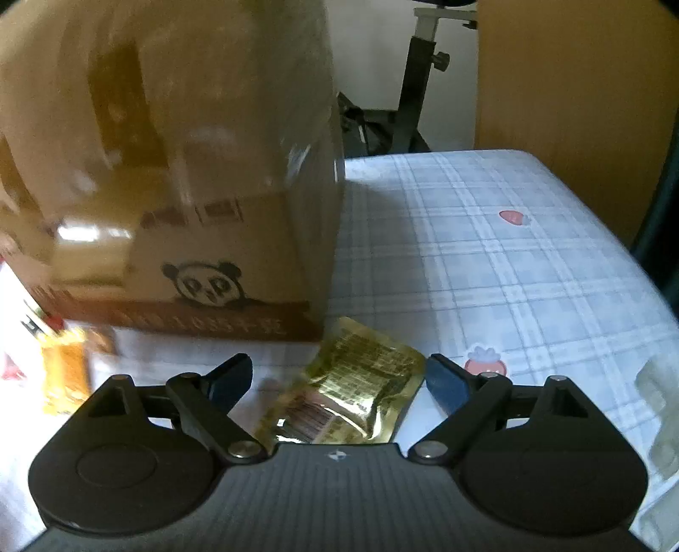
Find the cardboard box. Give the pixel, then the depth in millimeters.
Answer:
[178, 178], 111 millimeters

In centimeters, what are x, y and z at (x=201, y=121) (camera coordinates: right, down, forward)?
(-4.8, -5.6, 9.4)

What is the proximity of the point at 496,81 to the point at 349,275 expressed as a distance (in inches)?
15.07

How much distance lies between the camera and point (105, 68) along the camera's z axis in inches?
2.93

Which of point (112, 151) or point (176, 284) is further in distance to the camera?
point (176, 284)

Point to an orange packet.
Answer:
[64,369]

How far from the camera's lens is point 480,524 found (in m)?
0.034

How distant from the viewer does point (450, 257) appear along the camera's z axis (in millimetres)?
222

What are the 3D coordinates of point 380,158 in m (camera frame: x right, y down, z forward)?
(0.052, -0.147, 0.365)

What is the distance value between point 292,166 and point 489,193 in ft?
0.770

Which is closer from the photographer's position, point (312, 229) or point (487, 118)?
point (312, 229)

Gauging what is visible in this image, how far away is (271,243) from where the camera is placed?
0.134 meters

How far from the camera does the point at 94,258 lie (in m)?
0.151

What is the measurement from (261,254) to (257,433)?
0.090 meters

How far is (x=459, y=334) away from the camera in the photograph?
0.572 feet

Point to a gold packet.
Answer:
(352, 386)

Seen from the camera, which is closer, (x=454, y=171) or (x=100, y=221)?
(x=100, y=221)

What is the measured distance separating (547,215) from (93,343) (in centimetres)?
40.7

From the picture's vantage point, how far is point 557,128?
332 mm

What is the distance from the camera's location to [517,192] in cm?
27.8
